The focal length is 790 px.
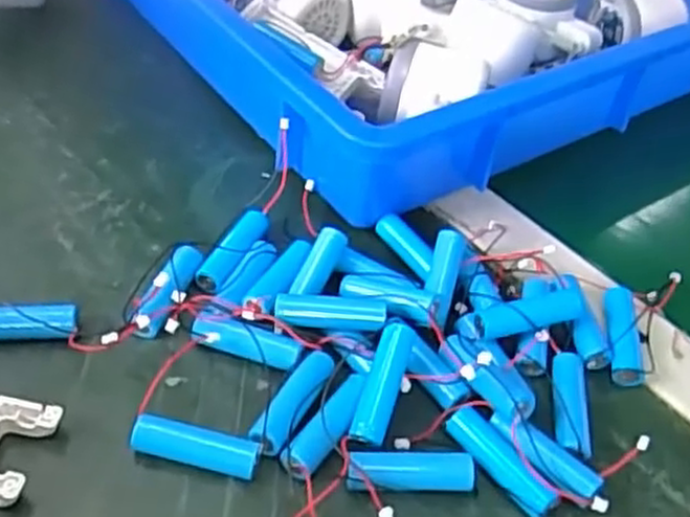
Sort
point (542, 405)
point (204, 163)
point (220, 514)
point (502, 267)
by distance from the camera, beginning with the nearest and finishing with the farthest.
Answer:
1. point (220, 514)
2. point (542, 405)
3. point (502, 267)
4. point (204, 163)

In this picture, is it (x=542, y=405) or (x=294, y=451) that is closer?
(x=294, y=451)

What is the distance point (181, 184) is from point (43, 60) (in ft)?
0.515

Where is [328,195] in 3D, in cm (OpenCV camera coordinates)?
(-0.9, -3.4, 42.0)

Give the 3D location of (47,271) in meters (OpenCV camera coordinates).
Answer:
(-0.140, 0.005, 0.376)

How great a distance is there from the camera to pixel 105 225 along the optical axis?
1.322ft

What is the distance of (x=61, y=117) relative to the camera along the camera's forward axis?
0.458 m

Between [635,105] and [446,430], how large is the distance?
271 millimetres

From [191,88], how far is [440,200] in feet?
0.593

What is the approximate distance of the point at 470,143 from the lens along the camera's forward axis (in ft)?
1.280

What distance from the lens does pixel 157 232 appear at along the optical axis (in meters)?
0.405

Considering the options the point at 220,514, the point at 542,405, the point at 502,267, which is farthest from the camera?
the point at 502,267

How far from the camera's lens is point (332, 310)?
1.148 ft

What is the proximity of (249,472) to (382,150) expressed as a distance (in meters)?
0.148

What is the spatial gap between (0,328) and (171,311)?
0.071 m

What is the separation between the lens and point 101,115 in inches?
18.14

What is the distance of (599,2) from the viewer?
532 mm

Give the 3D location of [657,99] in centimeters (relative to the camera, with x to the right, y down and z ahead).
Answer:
(20.6, -10.5, 50.6)

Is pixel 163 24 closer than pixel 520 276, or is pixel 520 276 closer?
pixel 520 276

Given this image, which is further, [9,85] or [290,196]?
[9,85]

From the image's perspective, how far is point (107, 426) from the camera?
32.4 centimetres

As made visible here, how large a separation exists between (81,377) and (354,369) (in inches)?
4.55

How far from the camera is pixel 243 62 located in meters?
0.416
